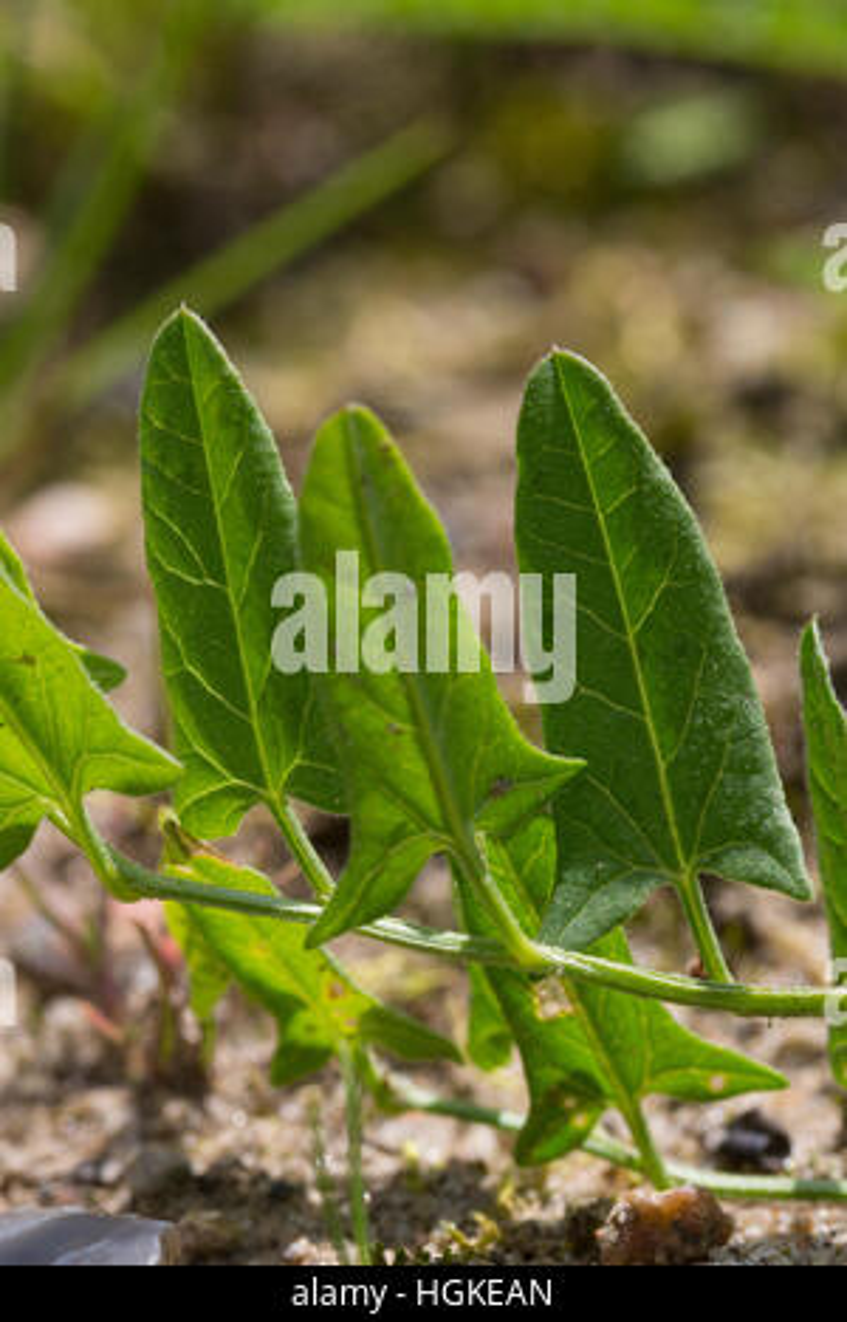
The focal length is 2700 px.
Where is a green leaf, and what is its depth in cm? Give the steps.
Location: (642, 670)
Edge pixels: (568, 354), (687, 908)
Span in pixels = √((687 - 568)² + (908 - 354)²) = 567 px
Actual span ≈ 3.0 cm
Distance from the camera = focal length · actual span / span in pixels = 2700 · 3.0 / 567 = 14.3 cm
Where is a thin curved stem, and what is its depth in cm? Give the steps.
Location: (357, 1156)
Edge pixels: (345, 1046), (362, 1264)
Span in pixels = √((362 - 345)² + (1264 - 1046)²) = 219 px
Actual span ≈ 1.3 cm
Distance from the camera = focal length · actual span / span in pixels = 2700 · 1.3 / 219 = 16.0 cm
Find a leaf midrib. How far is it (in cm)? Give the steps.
Location: (628, 636)
Edge pixels: (554, 360), (684, 879)
Span in pixels = √((684 - 554)² + (879 - 360)²) = 535 px
Actual span ≈ 2.9 cm
Distance from the camera = focal length · actual span / span in pixels = 2700 · 2.9 / 535 = 14.6 cm
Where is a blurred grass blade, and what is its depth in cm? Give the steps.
Location: (258, 255)
Edge pixels: (55, 388), (444, 128)
Span in pixels = √((444 - 55)² + (388 - 128)²) = 468 px
Actual span ≈ 5.3 cm
Distance from the camera = focal length · actual span / span in pixels = 2700 · 5.3 / 468 = 30.6 cm
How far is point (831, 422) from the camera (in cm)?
27.2
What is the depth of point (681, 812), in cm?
14.6
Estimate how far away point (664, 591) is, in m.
0.145
